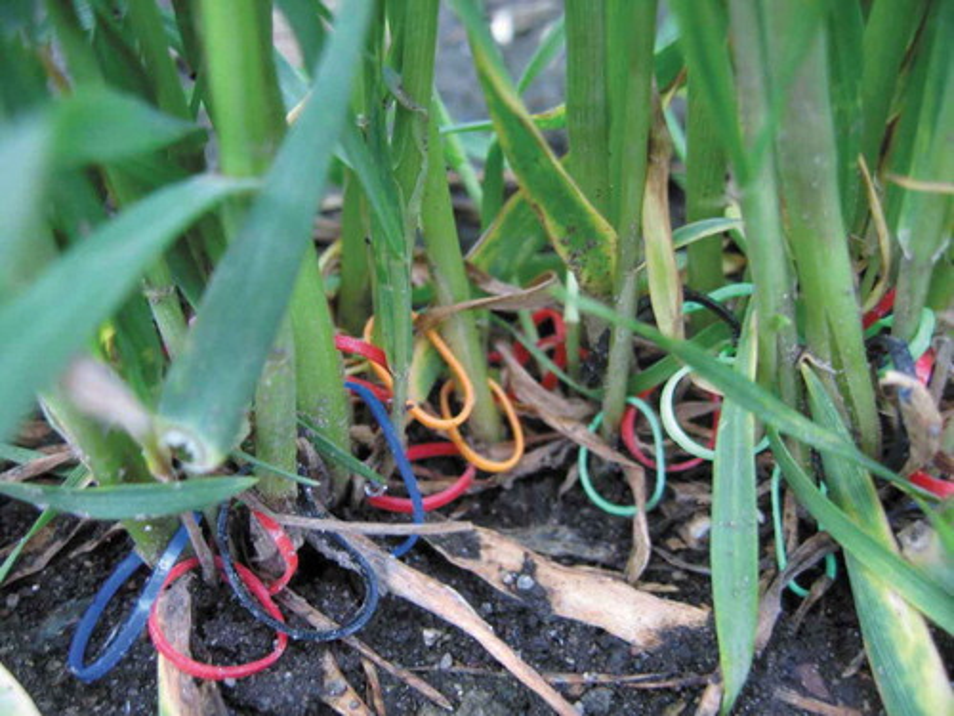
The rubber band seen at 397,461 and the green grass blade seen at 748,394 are 2.8 inches apart.
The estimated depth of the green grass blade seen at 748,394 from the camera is 8.3 inches.
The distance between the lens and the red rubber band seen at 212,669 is 9.1 inches.
